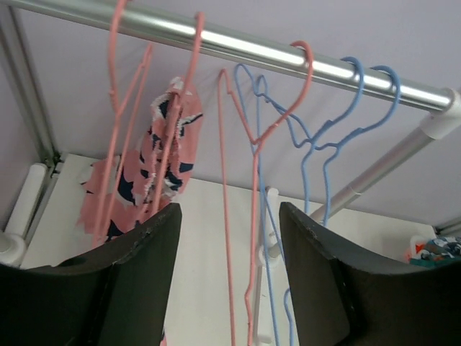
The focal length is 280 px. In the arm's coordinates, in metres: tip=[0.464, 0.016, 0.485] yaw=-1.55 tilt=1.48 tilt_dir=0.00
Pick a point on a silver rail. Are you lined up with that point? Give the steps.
Silver rail: pixel (252, 47)
Spot straight below the gripper: (151, 321)
Error right in the image ~ 0.005 m
Error up in the image ~ 0.101 m
Image right, in the arm's axes = (cos(yaw), sin(yaw)) = (cos(-1.55), sin(-1.55)) = (0.021, -1.000)
Image up, in the arm's axes = (-sin(yaw), cos(yaw)) = (1.000, 0.021)
Move = error right * image right + error up * image up = 0.005 * (0.021, -1.000) + 0.101 * (1.000, 0.021) = (0.101, -0.003) m
Goal = tip + move = (0.464, 0.016) + (0.101, -0.003) = (0.565, 0.013) m
Length of the move = sqrt(0.101**2 + (-0.003)**2) = 0.101 m
Lined up (within 0.02 m)? 0.101 >= 0.02, so no
